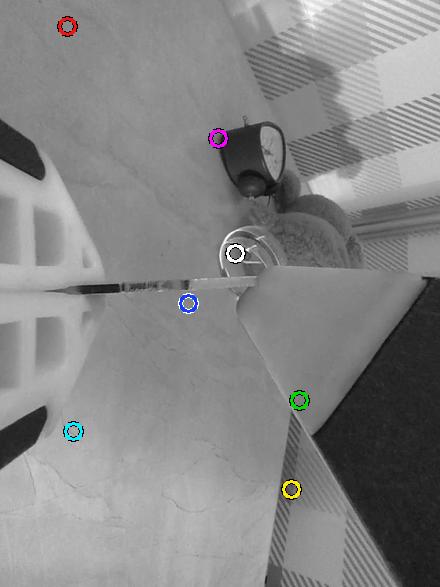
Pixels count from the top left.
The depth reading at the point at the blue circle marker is 15.0 inches.
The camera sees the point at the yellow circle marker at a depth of 23.4 inches.
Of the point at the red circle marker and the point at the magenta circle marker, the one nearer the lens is the point at the red circle marker.
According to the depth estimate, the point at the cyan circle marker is 10.2 inches from the camera.
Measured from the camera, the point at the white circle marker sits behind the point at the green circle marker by 16.0 inches.
